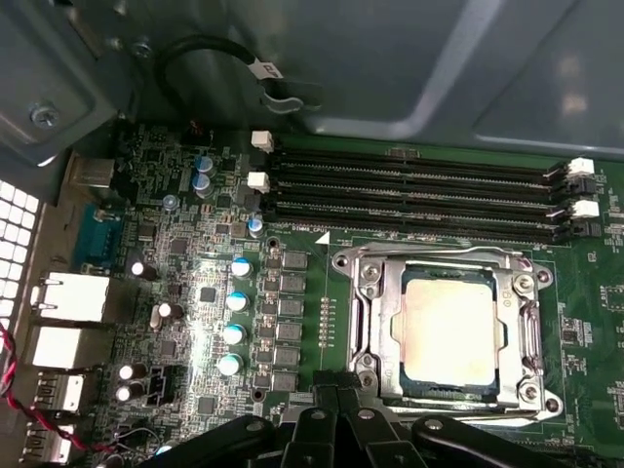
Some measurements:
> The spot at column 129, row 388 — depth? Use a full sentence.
The spot at column 129, row 388 appears at a camera distance of 15.0 cm.
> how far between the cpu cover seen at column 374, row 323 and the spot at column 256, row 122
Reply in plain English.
Straight-line distance, the cpu cover seen at column 374, row 323 to the spot at column 256, row 122: 10.9 cm.
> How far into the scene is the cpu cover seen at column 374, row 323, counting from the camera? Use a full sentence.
The cpu cover seen at column 374, row 323 is at a depth of 16.6 cm.
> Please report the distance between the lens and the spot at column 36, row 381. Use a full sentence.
The spot at column 36, row 381 has a depth from the camera of 14.5 cm.
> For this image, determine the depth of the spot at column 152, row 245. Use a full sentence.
The image puts the spot at column 152, row 245 at a depth of 17.6 cm.
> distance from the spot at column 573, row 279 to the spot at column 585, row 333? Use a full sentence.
The Euclidean distance from the spot at column 573, row 279 to the spot at column 585, row 333 measures 2.5 cm.
